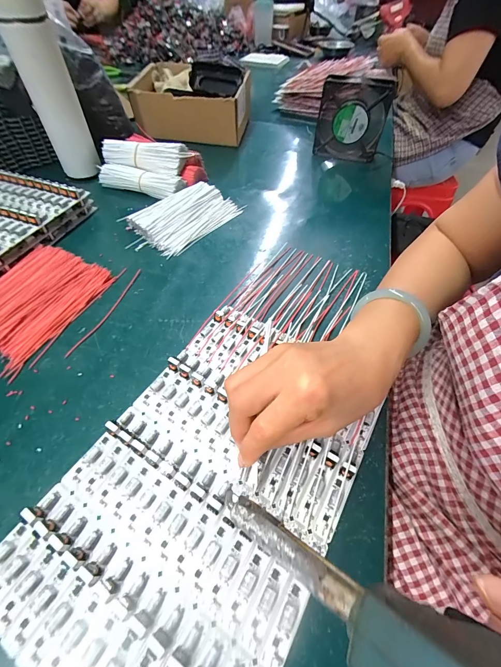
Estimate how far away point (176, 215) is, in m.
0.427
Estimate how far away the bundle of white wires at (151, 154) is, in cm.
49.0
